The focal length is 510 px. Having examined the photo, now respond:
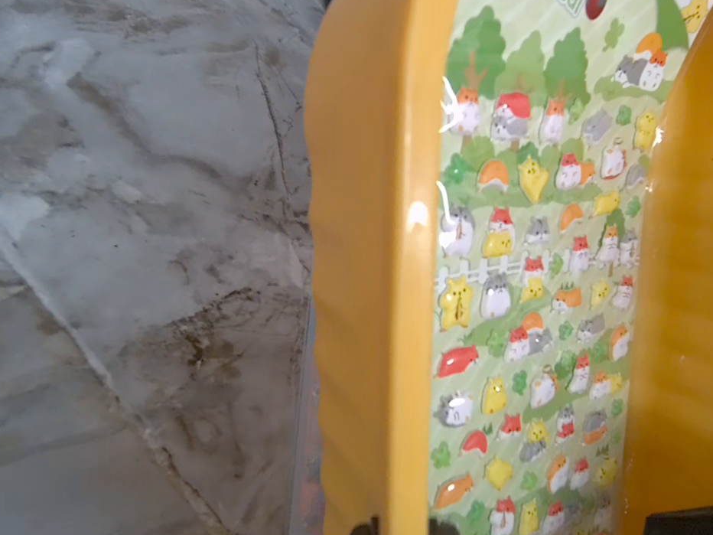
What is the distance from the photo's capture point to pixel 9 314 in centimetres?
18.3

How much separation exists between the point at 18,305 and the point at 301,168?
131 millimetres

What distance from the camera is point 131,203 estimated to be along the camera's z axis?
217 millimetres

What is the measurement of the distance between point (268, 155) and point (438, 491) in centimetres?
17.9

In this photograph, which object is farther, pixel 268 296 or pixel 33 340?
pixel 268 296

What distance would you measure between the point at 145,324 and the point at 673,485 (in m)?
0.199

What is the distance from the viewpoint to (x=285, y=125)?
27.2 cm

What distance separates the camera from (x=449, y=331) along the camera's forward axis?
0.127 meters

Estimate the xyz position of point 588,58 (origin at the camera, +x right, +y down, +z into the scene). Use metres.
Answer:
(0.061, -0.051, 0.128)

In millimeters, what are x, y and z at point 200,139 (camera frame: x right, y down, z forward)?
(-70, -55, 244)

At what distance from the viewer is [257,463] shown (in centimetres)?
20.1

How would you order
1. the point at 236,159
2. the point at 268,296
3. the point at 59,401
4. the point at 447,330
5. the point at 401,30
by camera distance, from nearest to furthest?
the point at 401,30, the point at 447,330, the point at 59,401, the point at 268,296, the point at 236,159

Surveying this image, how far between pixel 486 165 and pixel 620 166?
2.25 inches

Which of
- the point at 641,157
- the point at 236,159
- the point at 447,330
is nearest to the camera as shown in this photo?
the point at 447,330

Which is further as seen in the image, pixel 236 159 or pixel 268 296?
pixel 236 159

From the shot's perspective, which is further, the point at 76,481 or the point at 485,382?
the point at 76,481

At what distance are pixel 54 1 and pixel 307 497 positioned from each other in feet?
0.734

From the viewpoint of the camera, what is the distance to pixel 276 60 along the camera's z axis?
28.8 cm

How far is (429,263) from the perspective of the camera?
0.067m

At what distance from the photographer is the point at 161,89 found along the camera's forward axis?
24.5 centimetres

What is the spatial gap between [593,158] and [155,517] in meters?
0.176

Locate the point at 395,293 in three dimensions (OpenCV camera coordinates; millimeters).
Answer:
(5, 3, 67)

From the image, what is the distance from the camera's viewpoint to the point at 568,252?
0.147 metres
